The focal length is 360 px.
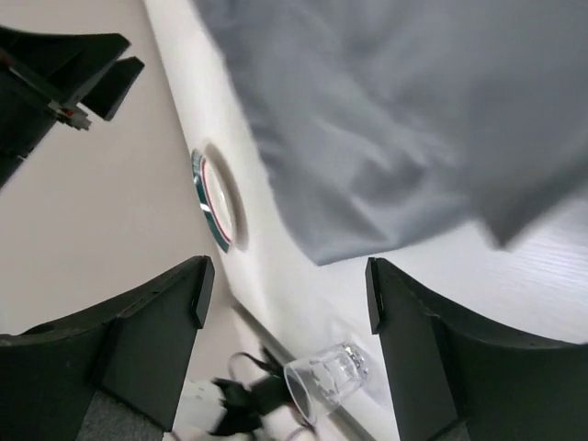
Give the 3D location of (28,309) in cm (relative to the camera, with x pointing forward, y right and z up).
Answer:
(71.4, -54.9, -18.3)

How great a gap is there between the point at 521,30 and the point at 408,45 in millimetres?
59

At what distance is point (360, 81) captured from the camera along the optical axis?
22.9cm

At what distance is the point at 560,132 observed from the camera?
0.14m

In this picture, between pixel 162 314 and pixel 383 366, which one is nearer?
pixel 162 314

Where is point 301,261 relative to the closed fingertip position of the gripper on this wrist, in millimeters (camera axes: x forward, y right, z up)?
(281, 5, -33)

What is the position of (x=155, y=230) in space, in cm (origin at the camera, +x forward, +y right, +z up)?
(81.2, -33.1, -2.8)

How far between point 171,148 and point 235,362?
560 mm

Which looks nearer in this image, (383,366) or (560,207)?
(560,207)

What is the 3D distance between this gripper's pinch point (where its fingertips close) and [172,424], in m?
0.07

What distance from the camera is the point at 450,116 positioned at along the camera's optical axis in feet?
0.59

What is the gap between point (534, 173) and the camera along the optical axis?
0.15 metres

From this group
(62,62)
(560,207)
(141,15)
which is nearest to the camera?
(560,207)

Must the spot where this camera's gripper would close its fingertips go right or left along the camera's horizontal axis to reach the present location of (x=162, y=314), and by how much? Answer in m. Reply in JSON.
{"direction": "left", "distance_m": 0.034}

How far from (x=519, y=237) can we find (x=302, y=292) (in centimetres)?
32.3

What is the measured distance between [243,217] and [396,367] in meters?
0.51

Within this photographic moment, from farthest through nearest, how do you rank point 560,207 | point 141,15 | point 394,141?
point 141,15 → point 394,141 → point 560,207

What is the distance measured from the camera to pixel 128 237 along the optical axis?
0.79m

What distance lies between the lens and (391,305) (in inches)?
4.52

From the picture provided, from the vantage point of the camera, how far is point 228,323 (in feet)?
3.00

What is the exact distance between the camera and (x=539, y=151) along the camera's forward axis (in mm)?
148

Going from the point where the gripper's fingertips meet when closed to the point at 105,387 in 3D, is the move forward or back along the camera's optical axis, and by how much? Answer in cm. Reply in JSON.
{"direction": "back", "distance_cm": 7.4}

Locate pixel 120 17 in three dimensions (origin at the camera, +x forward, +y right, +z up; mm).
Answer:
(729, -371, 409)

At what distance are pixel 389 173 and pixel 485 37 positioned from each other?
9.7 centimetres

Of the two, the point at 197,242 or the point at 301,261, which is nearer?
the point at 301,261

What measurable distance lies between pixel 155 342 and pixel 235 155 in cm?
44.4

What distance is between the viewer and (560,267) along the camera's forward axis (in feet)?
0.52
